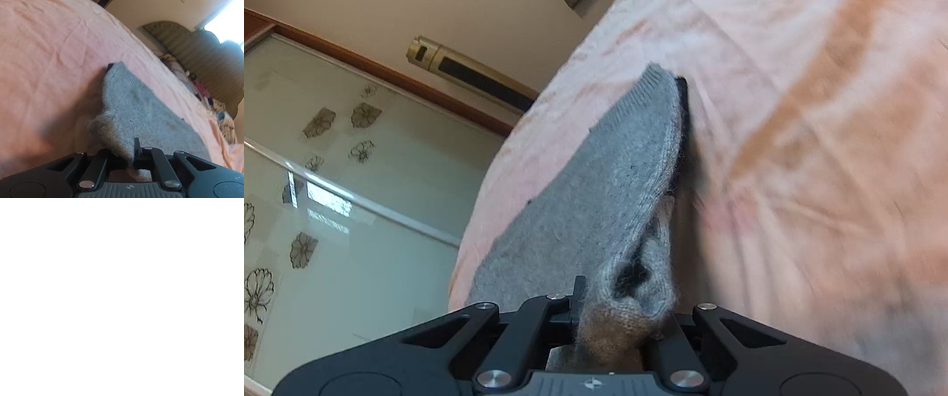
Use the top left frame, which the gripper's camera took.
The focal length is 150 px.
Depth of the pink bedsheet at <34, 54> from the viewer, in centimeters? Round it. 19 cm
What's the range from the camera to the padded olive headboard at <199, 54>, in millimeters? 1420 mm
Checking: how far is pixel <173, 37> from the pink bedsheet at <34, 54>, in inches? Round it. 57 in
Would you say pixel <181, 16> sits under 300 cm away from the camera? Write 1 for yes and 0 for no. 1
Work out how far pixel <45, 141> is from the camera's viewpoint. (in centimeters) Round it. 14 cm
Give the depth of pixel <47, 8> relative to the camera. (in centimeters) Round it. 28 cm
